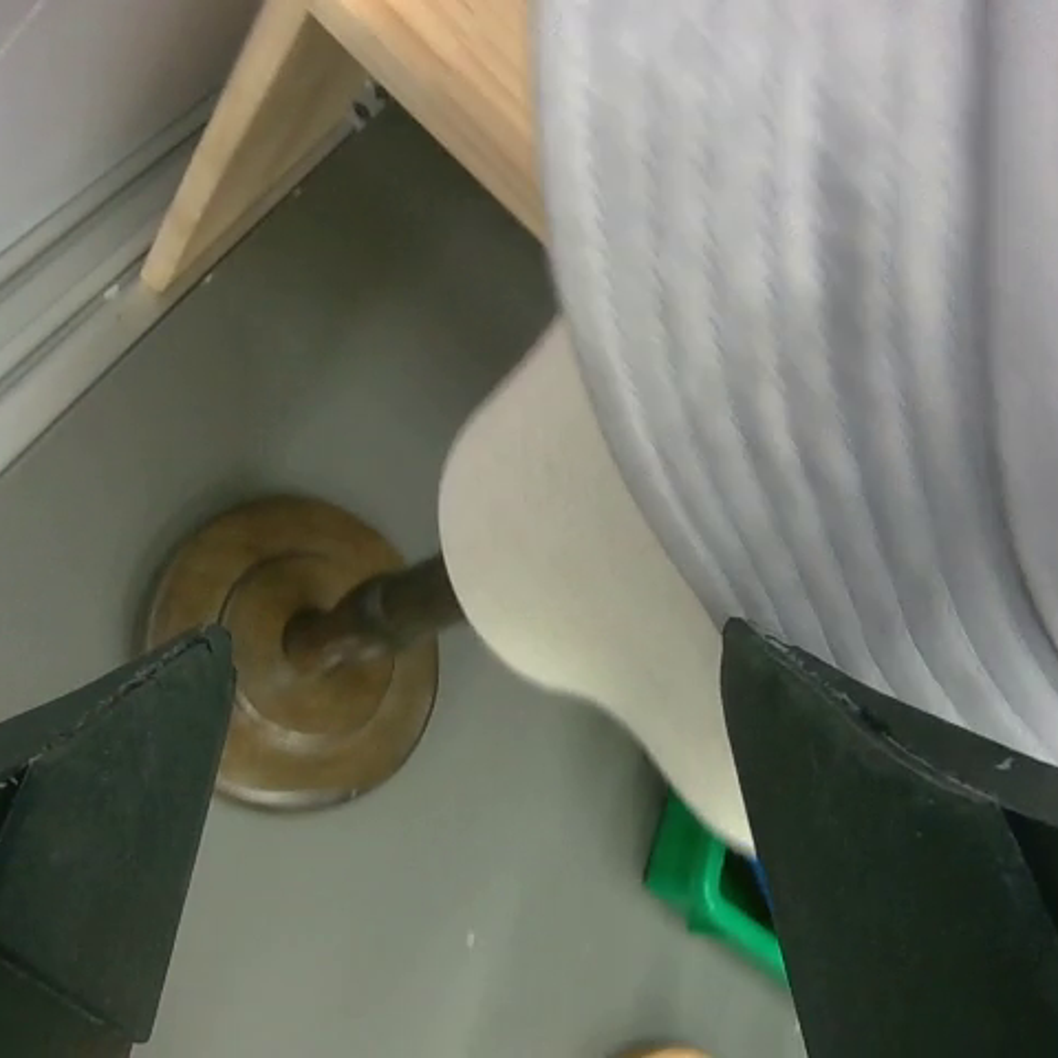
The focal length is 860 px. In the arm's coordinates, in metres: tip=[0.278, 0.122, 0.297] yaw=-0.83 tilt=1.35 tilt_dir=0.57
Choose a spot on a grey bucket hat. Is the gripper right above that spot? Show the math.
Grey bucket hat: pixel (854, 331)
Spot straight below the gripper: (86, 798)
Offset right in the image ≈ 0.009 m
Offset up in the image ≈ 0.024 m
Image right, in the arm's axes = (cos(yaw), sin(yaw)) = (cos(-0.83), sin(-0.83)) = (0.675, -0.738)
Image up, in the arm's axes = (-sin(yaw), cos(yaw)) = (0.738, 0.675)
Move = offset right × image right + offset up × image up = 0.009 × (0.675, -0.738) + 0.024 × (0.738, 0.675) = (0.024, 0.010) m
Goal = tip + move = (0.278, 0.122) + (0.024, 0.010) = (0.302, 0.132) m
Distance to move = √(0.024² + 0.010²) = 0.026 m
Lined up (within 0.02 m)? 0.026 ≥ 0.02, so no
